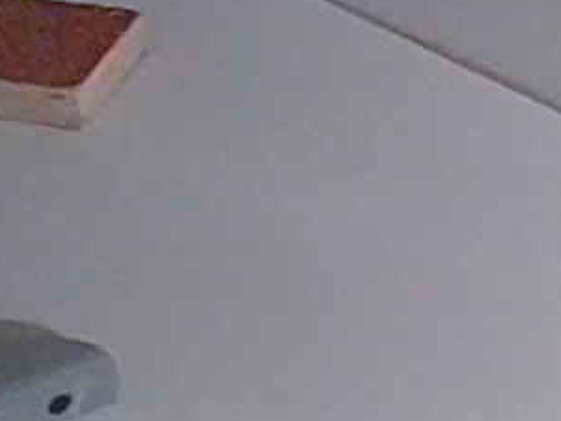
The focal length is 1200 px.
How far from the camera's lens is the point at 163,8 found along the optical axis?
516 millimetres

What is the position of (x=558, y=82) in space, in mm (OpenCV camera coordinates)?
(109, -50, 470)

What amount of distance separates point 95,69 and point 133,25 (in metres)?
0.030

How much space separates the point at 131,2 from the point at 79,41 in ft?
0.100

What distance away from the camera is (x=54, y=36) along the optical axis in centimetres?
51.3

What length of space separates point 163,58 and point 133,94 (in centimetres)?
2.3

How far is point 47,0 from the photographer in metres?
0.527

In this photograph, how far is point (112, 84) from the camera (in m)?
0.493

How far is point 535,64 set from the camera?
47.5cm

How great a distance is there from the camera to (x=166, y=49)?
0.503 metres

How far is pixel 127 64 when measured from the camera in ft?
1.644

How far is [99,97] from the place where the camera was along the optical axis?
0.488m

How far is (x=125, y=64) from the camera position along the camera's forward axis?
19.70 inches

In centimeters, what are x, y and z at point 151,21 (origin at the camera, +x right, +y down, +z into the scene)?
(-5.4, -8.0, 51.3)

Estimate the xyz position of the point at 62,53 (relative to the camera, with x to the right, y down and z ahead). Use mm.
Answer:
(-91, -66, 506)

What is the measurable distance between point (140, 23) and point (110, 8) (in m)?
0.016
